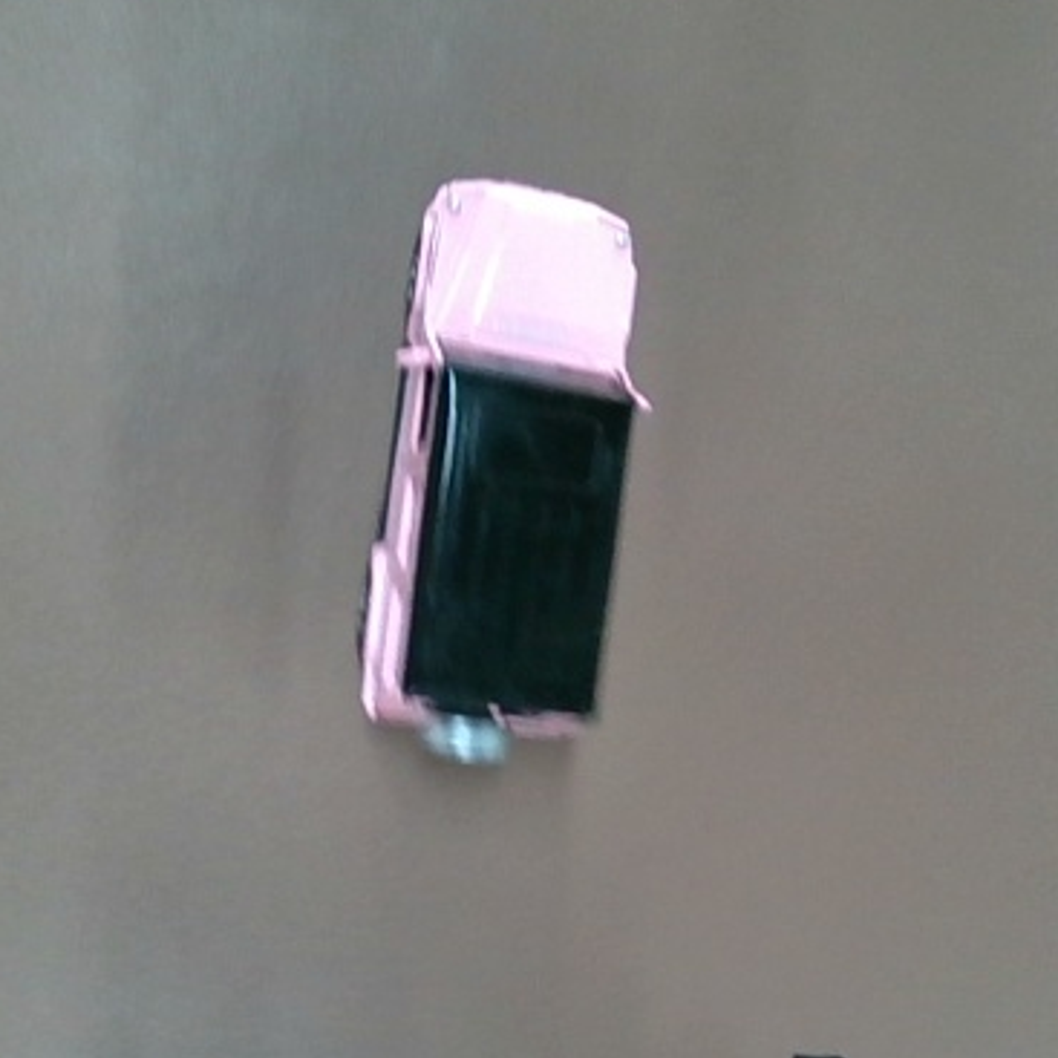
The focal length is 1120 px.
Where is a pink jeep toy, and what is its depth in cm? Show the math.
Position in the image: (485, 603)
Endpoints: (392, 459), (621, 491)
Apparent span = √((621 - 392)² + (491 - 459)²) = 231 px
Real span ≈ 5.1 cm
Depth = focal length · real span / apparent span = 1120 · 5.1 / 231 = 24.7 cm
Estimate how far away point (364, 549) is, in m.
0.261
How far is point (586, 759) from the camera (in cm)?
27.8
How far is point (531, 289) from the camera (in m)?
0.243
